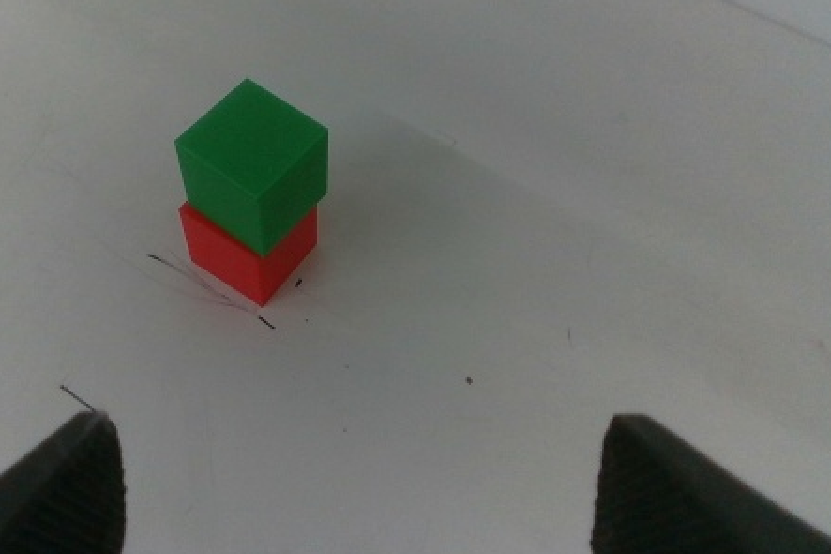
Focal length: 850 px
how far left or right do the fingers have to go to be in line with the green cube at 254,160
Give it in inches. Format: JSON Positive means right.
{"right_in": -1.4}
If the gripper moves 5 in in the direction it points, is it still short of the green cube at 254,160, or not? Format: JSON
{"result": true}
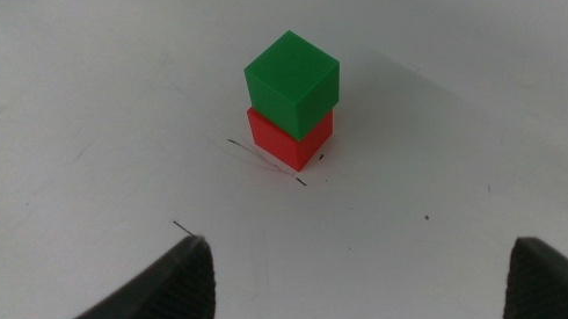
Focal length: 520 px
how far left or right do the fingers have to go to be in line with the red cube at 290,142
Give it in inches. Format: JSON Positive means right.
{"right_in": -1.6}
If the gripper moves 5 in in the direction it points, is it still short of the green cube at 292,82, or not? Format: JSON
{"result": true}
